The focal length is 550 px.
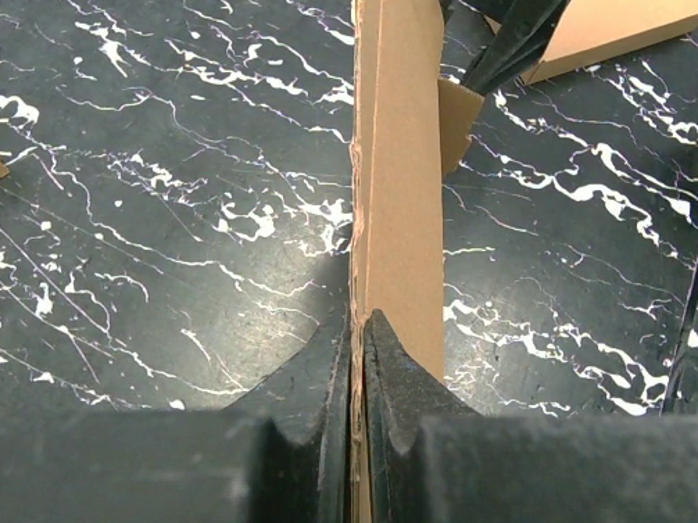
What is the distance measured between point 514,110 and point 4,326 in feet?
1.341

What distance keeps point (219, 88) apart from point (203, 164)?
68 millimetres

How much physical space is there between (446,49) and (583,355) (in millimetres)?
276

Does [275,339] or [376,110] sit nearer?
[376,110]

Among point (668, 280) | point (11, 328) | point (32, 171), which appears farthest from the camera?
point (668, 280)

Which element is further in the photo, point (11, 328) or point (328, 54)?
point (328, 54)

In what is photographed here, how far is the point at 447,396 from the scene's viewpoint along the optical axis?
0.086 meters

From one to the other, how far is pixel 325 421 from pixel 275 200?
13.21 inches

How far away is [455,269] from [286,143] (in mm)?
159

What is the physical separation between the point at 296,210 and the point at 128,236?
0.385ft

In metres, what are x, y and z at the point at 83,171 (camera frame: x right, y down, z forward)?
(-0.188, -0.064, 0.390)

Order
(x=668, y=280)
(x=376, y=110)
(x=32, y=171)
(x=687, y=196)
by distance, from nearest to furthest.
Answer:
(x=376, y=110) < (x=32, y=171) < (x=668, y=280) < (x=687, y=196)

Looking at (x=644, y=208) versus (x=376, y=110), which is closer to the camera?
(x=376, y=110)

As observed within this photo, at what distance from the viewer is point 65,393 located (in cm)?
34.2

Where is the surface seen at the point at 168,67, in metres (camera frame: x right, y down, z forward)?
(-0.141, -0.151, 0.425)

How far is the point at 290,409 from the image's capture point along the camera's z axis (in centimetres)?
8.0

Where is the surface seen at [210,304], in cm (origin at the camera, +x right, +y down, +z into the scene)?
(-9.3, 2.9, 37.0)

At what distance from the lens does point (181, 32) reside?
1.431ft

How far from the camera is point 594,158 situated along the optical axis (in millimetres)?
446

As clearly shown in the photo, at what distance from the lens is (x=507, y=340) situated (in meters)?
0.387

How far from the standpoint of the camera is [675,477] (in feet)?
0.101

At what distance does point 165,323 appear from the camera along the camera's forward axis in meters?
0.363

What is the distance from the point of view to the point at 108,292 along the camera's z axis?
36.5cm
